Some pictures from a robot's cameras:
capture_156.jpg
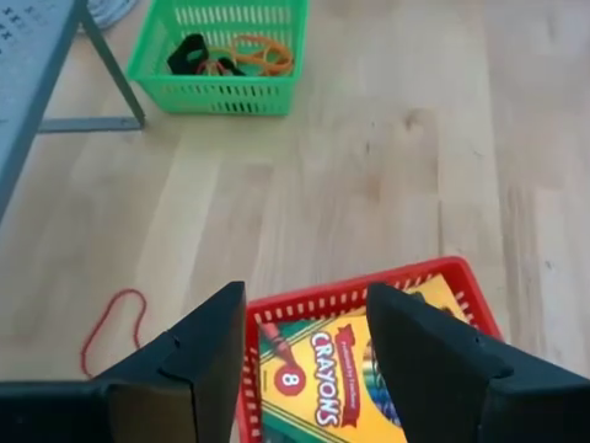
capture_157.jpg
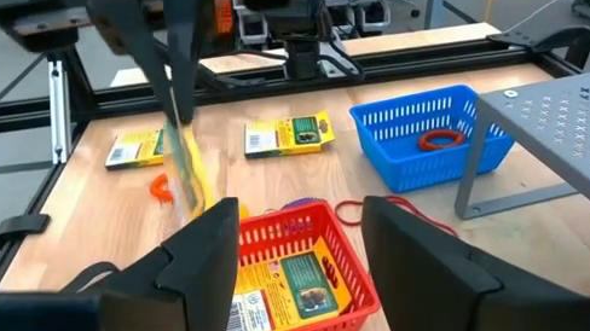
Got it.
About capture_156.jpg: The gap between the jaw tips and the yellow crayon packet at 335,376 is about 5.3 in.
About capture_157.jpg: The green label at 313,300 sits 9.6 in from the gripper's fingertips.
